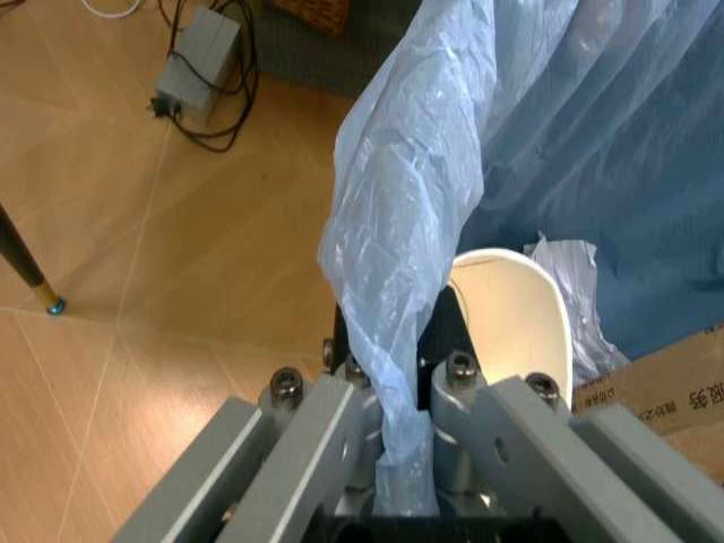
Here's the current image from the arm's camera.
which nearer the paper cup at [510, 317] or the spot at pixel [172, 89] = paper cup at [510, 317]
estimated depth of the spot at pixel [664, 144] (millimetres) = 168
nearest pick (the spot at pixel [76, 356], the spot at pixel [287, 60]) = spot at pixel [76, 356]
